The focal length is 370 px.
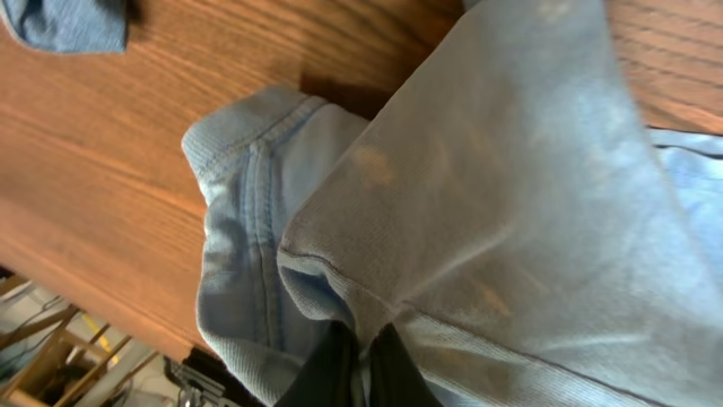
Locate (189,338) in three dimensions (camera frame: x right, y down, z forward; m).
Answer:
(-0.174, 0.134, 0.366)

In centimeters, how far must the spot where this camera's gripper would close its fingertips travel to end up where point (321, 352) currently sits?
2.5

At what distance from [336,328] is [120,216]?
0.920 ft

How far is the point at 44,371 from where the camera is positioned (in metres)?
2.07

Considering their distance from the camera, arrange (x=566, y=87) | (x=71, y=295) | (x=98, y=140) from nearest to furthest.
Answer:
1. (x=566, y=87)
2. (x=98, y=140)
3. (x=71, y=295)

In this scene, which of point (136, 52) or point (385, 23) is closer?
point (385, 23)

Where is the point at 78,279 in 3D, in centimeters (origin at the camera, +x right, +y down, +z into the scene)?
(-29.9, 7.9, 38.2)

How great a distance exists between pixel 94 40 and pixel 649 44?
0.733 feet

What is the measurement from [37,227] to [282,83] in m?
0.34

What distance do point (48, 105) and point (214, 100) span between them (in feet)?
0.47

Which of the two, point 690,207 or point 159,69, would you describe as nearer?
point 690,207

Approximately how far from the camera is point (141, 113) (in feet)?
0.72

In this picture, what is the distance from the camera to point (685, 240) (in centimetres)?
14.1

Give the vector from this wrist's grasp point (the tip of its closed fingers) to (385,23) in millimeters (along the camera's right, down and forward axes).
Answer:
(10, -106, 51)

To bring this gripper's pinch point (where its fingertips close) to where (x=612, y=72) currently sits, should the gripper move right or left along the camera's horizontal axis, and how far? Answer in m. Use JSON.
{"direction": "right", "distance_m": 0.088}

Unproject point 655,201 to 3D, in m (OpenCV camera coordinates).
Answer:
(0.112, -0.001, 0.139)

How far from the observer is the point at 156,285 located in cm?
33.0

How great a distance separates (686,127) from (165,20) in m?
0.23

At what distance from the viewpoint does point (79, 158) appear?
0.874 ft

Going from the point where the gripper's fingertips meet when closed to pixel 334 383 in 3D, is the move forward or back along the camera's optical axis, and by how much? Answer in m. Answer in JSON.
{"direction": "back", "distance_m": 0.034}

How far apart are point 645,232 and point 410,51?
11.8cm

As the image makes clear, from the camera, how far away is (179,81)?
197 millimetres

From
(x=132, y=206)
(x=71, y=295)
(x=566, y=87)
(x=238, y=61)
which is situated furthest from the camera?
(x=71, y=295)

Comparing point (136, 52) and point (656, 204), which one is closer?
point (656, 204)

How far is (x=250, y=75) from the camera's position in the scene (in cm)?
18.0

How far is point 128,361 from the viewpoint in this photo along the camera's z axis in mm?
2151

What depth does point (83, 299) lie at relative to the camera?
0.41m
